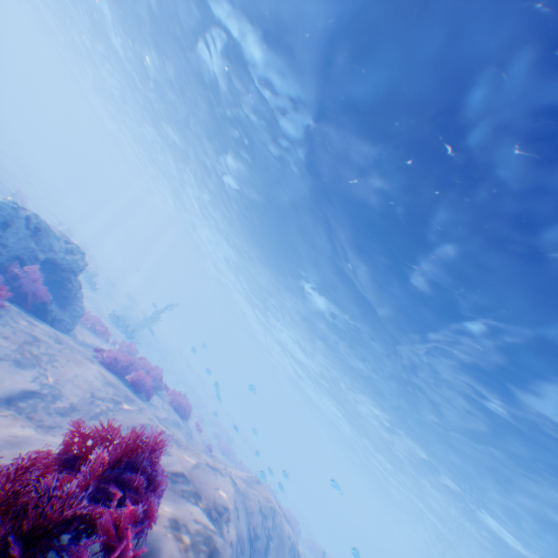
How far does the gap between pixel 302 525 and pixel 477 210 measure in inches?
1884

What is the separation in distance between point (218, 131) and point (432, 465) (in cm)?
2983

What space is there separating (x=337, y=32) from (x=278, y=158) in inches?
259

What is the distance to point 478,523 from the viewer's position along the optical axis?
22.0 m

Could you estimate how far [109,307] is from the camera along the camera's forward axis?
27.5 meters

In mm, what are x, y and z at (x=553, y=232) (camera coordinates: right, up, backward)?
(6964, 1185, -7086)

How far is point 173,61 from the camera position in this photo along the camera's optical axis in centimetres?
1762

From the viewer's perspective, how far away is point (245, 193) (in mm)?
20531

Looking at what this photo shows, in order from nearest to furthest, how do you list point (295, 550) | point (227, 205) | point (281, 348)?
point (295, 550) → point (227, 205) → point (281, 348)

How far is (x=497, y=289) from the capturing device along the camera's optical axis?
920 cm

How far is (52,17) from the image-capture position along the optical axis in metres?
36.4

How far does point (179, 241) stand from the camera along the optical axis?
6731 cm

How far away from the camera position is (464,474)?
747 inches

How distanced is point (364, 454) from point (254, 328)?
26897 millimetres

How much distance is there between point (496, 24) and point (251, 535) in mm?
12811

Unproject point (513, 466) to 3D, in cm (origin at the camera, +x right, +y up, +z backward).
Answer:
(1182, -944, -1409)

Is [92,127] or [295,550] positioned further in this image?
[92,127]

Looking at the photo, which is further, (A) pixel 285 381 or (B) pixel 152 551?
(A) pixel 285 381

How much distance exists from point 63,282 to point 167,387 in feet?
23.5

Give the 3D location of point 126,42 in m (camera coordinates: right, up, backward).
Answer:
(-11.83, 18.40, -21.69)

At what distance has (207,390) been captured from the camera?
46.2 m

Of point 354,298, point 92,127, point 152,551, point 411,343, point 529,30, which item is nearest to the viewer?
point 152,551

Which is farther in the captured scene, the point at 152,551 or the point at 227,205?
the point at 227,205
